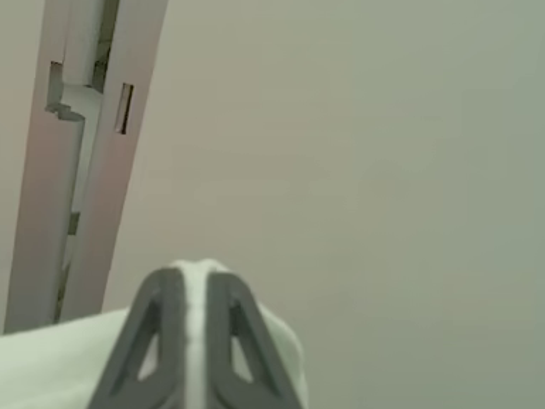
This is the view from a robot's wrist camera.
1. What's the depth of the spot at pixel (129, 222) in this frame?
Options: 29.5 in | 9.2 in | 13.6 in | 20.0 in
20.0 in
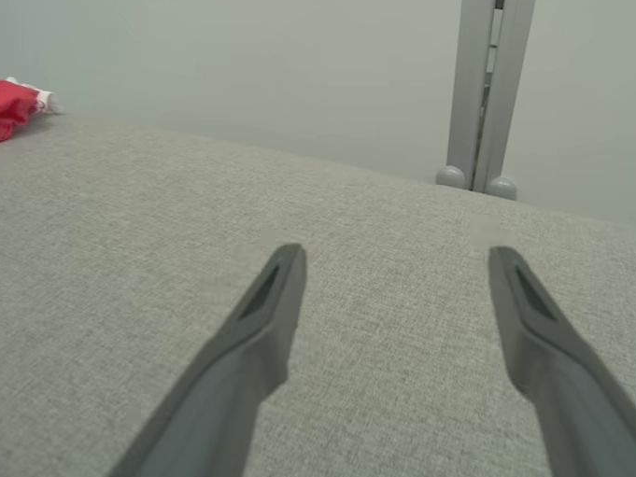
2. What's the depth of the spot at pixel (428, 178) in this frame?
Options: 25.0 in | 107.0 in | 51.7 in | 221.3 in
25.0 in
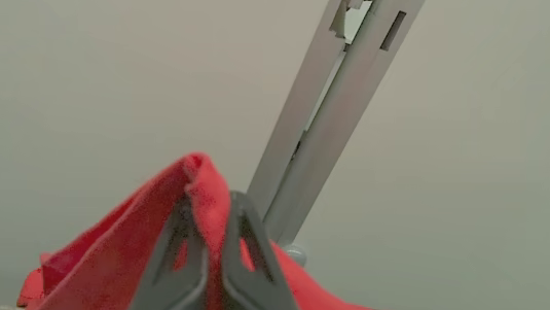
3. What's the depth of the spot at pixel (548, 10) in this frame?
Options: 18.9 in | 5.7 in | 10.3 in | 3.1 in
18.9 in
